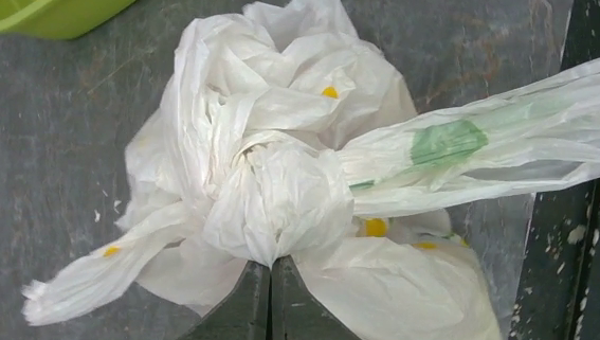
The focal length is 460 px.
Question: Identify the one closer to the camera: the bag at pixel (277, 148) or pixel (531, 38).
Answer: the bag at pixel (277, 148)

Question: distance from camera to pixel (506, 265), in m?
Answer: Roughly 0.299 metres from the viewpoint.

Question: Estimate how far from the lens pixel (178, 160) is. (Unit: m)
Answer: Roughly 0.152 metres.

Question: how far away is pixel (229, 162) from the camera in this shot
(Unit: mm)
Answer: Somewhere near 142 millimetres.

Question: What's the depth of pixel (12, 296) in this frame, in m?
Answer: About 0.434 metres.

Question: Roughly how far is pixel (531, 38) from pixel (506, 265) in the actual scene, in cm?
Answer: roughly 15.2 centimetres

